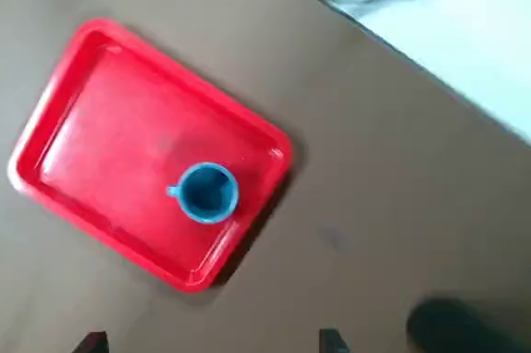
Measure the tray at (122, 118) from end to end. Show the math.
True size: about 33.3 cm
Edges: (44, 92), (252, 221)
Apparent size = sqrt((252 - 44)^2 + (221 - 92)^2) = 245 px
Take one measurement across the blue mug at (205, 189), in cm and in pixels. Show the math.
True size: about 7.9 cm
Edges: (186, 170), (229, 215)
Apparent size = sqrt((229 - 186)^2 + (215 - 170)^2) = 62 px
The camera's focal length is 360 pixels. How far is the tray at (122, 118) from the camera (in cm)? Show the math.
Depth = focal length * true size / apparent size = 360 * 33.3 / 245 = 48.9 cm
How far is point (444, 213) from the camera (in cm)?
51.4
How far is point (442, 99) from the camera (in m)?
0.493
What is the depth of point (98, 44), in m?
0.491
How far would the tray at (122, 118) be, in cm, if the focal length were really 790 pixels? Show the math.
Depth = focal length * true size / apparent size = 790 * 33.3 / 245 = 107.4 cm
